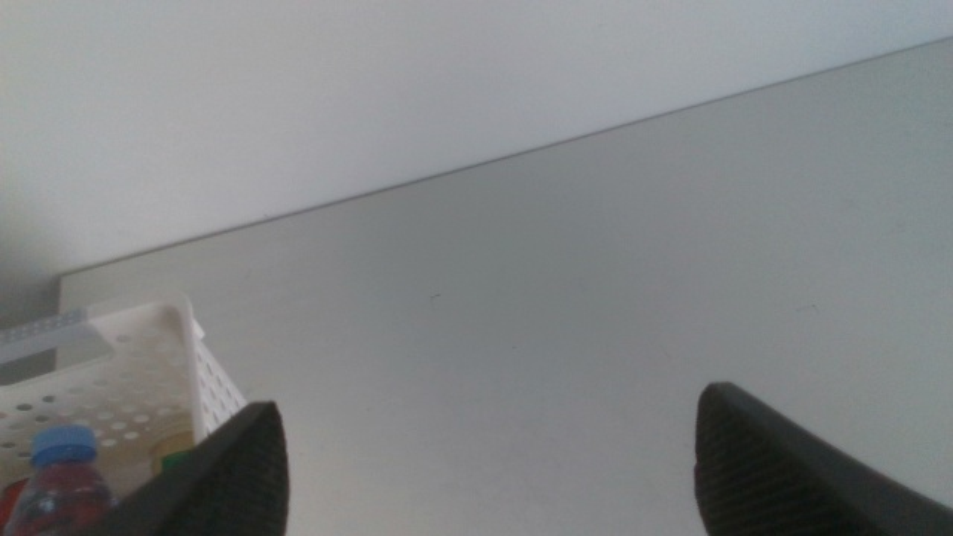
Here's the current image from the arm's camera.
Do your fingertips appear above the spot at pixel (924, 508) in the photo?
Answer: yes
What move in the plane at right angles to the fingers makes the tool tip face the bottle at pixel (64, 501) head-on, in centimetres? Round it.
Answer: 22 to the left / 17 down
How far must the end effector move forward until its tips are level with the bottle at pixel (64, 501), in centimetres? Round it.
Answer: 19
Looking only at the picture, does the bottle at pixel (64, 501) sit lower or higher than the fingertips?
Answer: lower
